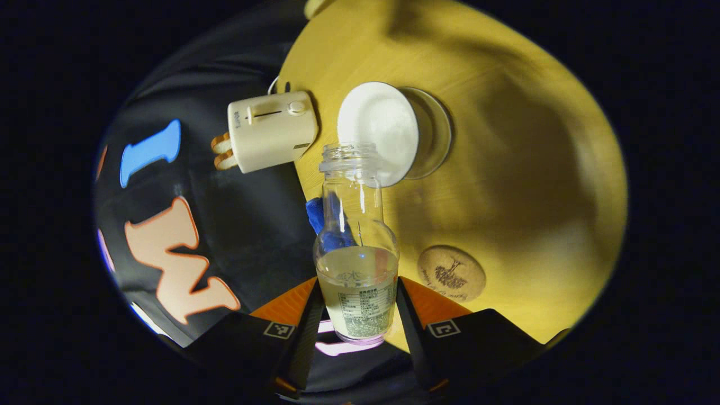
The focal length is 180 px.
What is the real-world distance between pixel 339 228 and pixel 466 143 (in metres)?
0.12

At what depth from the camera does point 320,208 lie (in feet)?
1.04

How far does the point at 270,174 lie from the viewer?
1.532 feet

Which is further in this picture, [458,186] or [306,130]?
[306,130]

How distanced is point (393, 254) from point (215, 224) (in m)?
0.47

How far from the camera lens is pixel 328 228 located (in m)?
0.11

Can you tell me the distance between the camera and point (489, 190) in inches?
4.49

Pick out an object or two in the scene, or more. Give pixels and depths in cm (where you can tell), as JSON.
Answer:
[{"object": "table", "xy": [506, 168], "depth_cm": 9.6}, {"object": "water bottle", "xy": [357, 264]}, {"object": "coaster", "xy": [451, 273], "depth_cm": 17.2}, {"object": "teacup", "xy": [394, 133]}]

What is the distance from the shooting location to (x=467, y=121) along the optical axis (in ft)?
0.35

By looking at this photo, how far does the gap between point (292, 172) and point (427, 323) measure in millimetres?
530

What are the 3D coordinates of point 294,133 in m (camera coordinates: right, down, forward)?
(-0.110, -0.140, 0.269)

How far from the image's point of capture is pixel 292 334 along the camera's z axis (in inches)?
2.30

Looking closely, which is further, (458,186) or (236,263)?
(236,263)

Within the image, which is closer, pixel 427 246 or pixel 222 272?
pixel 427 246

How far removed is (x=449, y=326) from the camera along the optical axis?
0.194 feet

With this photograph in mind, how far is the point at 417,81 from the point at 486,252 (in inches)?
7.51

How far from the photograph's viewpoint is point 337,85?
0.22 metres

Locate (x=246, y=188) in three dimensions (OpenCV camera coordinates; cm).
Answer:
(-31.1, -5.3, 42.2)
